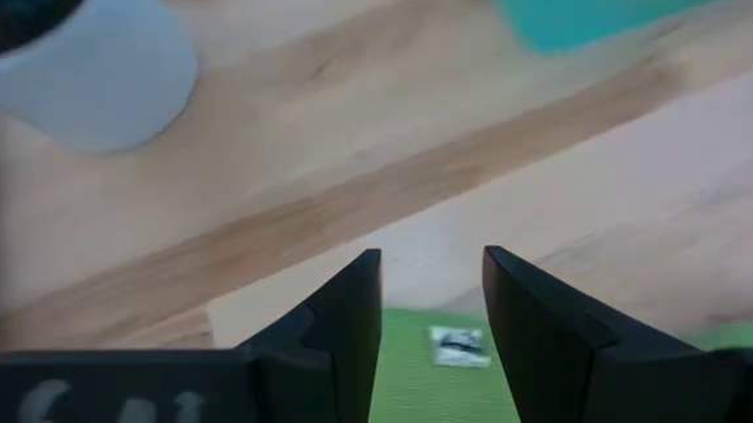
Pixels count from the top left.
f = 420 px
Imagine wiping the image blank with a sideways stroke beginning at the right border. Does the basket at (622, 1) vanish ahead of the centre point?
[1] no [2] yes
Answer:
2
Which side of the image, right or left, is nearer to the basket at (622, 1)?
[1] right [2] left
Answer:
1
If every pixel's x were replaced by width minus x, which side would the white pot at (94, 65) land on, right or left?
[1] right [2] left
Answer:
1
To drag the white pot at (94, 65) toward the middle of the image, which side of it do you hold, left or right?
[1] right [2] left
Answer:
1
